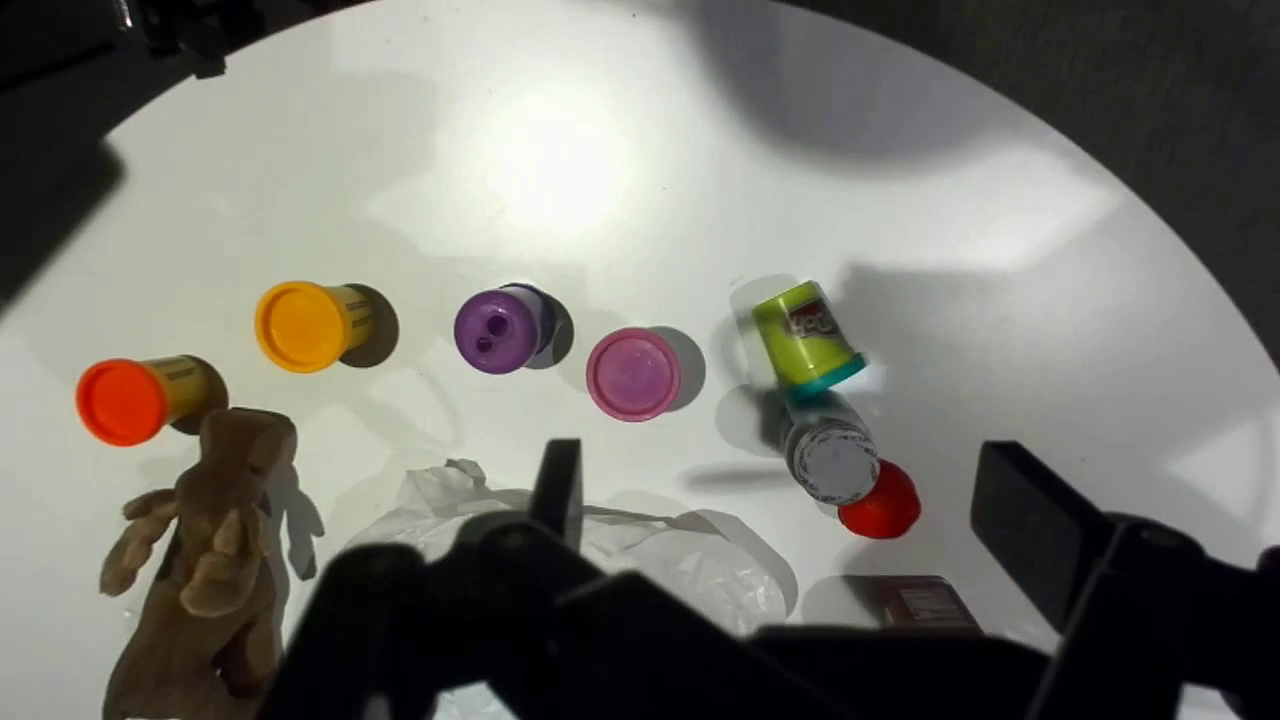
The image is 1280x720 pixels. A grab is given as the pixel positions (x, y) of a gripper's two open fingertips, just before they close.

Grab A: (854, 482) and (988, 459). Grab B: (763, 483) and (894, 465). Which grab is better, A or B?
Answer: B

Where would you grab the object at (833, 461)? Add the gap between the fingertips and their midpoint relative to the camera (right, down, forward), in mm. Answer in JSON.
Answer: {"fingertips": [[755, 447], [891, 444]], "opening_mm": 70, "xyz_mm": [93, 42, 382]}

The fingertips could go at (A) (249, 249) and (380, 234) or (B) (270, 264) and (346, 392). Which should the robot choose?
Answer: B

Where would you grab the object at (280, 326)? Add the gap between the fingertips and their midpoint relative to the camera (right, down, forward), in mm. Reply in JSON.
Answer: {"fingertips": [[304, 260], [346, 379]], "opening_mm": 71, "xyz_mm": [-183, -25, 423]}

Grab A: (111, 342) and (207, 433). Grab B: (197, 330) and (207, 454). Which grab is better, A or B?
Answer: A

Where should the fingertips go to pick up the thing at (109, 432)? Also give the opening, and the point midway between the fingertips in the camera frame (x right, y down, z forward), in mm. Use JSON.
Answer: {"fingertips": [[131, 335], [180, 446]], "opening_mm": 71, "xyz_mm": [-292, 16, 440]}

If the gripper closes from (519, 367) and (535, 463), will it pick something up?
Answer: No

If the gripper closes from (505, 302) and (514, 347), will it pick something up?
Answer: No

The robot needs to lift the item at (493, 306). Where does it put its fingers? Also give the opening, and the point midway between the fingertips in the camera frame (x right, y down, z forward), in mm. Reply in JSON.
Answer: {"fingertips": [[480, 273], [538, 376]], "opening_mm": 66, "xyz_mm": [-75, -22, 411]}

